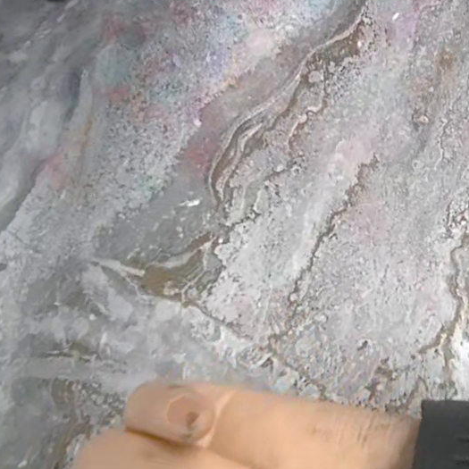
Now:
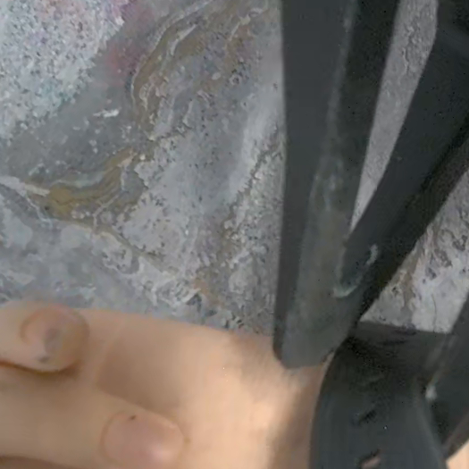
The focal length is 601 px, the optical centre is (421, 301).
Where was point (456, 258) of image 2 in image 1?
out of view
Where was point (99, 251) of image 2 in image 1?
[187, 322]
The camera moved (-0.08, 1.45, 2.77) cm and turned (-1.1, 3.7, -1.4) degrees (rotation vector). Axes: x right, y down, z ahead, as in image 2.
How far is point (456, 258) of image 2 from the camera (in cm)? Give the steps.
Match in image 1: out of view, so can't triangulate
Depth ≈ 16.8 cm
